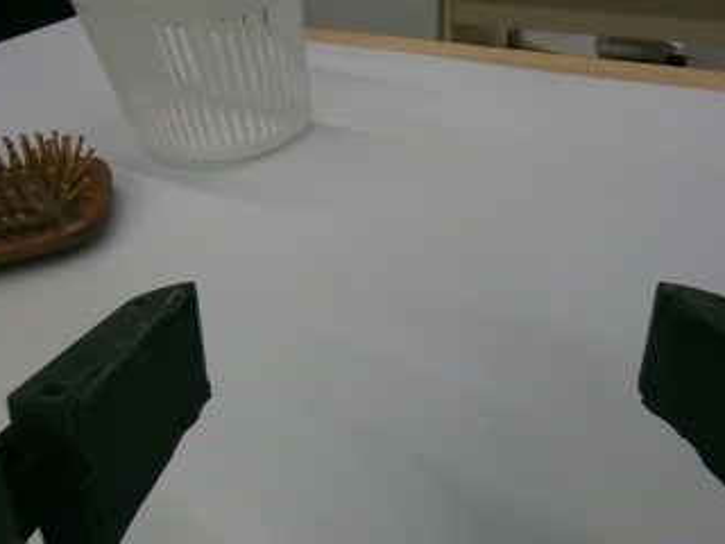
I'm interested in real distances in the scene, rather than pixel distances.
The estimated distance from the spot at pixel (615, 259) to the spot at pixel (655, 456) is 0.089 m.
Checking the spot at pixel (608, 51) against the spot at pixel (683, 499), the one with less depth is the spot at pixel (683, 499).
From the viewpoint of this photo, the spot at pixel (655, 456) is 0.142 m away.
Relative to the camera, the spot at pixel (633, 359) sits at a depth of 0.167 m.
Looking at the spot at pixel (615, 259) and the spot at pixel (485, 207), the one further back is the spot at pixel (485, 207).
